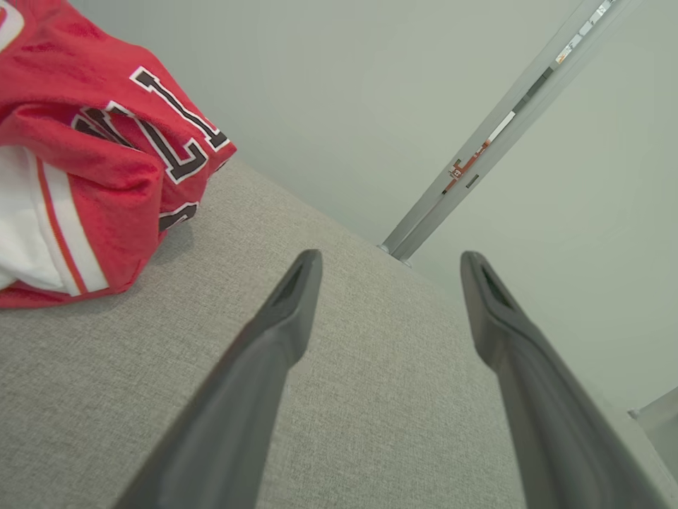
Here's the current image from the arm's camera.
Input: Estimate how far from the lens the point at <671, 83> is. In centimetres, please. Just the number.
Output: 56.5
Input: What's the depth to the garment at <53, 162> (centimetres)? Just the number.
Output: 18.3
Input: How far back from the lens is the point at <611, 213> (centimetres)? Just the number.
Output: 70.6
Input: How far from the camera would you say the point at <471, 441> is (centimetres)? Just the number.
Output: 30.2
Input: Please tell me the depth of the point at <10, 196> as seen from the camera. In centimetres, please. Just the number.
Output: 19.0
